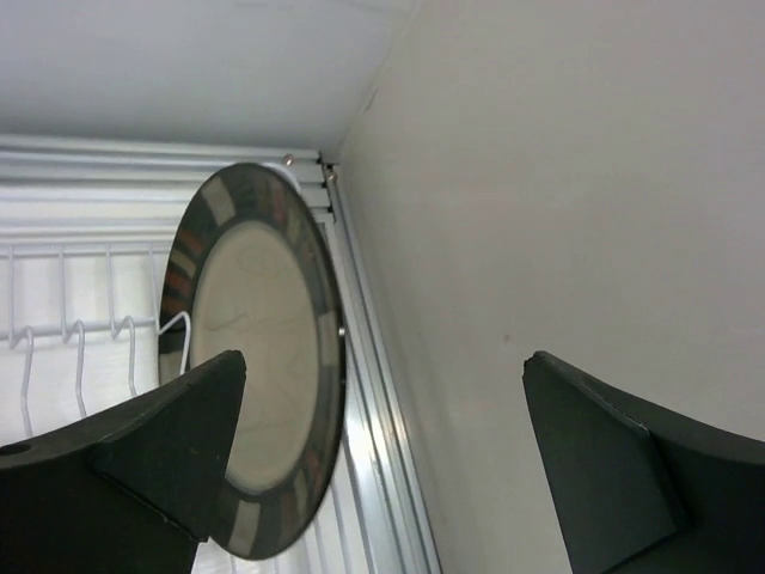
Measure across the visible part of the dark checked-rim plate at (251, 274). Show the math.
Physical span: about 20.5 cm
Edges: (218, 172), (303, 530)
Apparent span = sqrt((303 - 218)^2 + (530 - 172)^2) = 368 px
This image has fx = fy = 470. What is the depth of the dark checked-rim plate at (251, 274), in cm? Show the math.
Depth = focal length * physical span / apparent span = 470 * 20.5 / 368 = 26.2 cm
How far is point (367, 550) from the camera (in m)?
0.40
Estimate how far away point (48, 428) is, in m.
0.32
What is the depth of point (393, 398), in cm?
46.9
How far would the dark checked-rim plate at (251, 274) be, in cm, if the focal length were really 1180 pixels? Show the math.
Depth = focal length * physical span / apparent span = 1180 * 20.5 / 368 = 65.7 cm
